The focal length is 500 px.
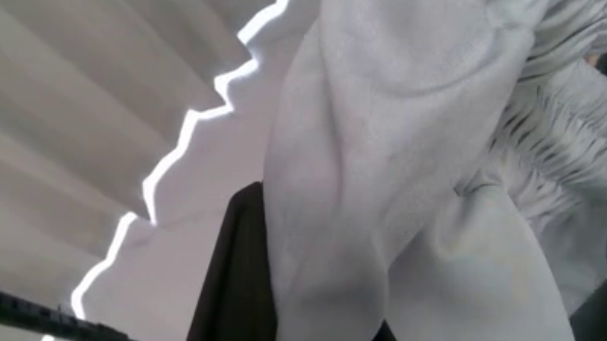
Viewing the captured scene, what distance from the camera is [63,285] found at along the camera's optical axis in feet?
4.523

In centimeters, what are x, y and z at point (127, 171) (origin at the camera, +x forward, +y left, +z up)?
(142.7, 53.2, -0.1)

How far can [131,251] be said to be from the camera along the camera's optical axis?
1425 millimetres

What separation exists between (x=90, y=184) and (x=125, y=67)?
0.343 metres

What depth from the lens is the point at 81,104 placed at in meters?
1.242

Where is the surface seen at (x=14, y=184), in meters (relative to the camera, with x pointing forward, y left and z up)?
(1.165, 0.741, -0.034)

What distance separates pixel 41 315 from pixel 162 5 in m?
0.975

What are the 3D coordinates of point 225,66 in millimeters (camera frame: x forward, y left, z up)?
(1574, 251, 329)

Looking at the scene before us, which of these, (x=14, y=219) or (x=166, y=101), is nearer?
(x=14, y=219)

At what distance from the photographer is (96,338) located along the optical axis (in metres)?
0.665

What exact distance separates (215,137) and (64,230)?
1.727 ft

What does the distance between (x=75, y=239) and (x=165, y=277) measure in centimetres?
29.9

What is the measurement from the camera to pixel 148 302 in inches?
52.09

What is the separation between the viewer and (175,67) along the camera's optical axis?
142.4 centimetres

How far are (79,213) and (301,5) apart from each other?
0.945 metres

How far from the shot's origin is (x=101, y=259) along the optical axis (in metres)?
1.451

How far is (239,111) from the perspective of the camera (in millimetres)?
1517

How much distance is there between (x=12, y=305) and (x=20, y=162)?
0.725 metres

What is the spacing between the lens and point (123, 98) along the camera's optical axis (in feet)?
4.370

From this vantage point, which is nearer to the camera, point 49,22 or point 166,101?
point 49,22
